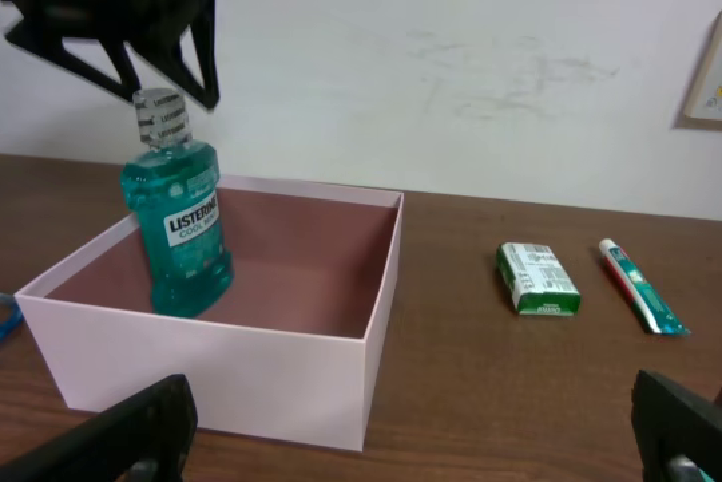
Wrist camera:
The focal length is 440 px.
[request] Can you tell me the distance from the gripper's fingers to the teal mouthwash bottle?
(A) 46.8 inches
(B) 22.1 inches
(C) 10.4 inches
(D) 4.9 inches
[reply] (C)
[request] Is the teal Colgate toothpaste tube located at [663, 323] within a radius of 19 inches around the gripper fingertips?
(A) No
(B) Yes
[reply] (B)
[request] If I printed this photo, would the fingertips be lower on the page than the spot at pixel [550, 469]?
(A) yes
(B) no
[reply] (B)
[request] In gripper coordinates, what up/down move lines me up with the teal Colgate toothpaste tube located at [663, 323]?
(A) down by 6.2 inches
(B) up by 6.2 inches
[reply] (A)
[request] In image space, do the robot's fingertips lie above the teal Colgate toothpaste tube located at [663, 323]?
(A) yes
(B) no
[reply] (B)
